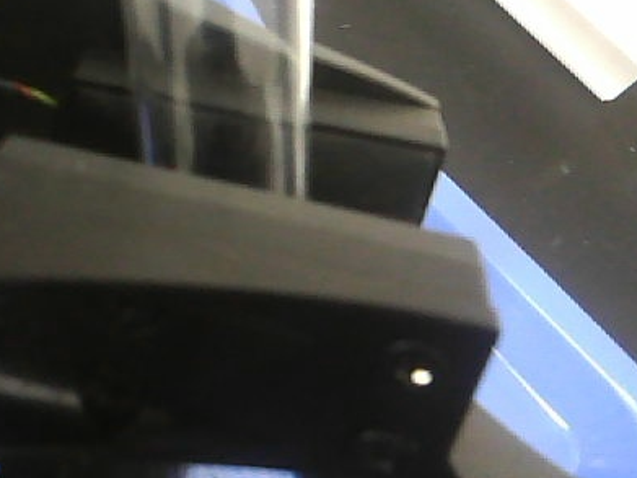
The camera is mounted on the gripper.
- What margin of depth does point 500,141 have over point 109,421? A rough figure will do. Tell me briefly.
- 0.30 meters behind.
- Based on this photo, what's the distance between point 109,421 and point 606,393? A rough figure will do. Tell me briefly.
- ~0.28 meters
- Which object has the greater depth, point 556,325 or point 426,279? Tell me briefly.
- Point 556,325, by depth.
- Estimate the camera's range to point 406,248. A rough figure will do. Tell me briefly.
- Approximately 0.07 meters.
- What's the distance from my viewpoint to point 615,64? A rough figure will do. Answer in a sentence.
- I'd say 0.34 meters.
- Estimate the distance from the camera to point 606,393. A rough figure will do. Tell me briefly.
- Maybe 0.31 meters.
